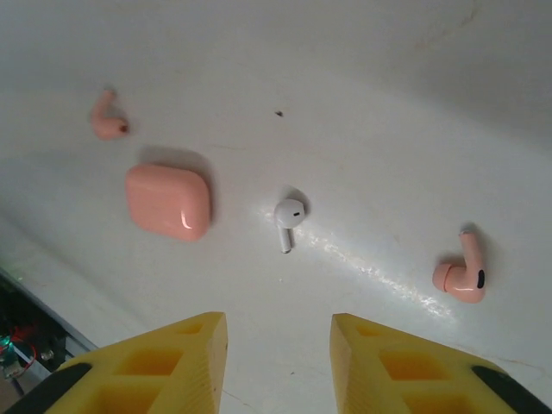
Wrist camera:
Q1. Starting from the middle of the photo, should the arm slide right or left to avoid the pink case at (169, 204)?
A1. right

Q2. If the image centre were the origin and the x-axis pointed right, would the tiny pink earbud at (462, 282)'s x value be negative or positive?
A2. positive

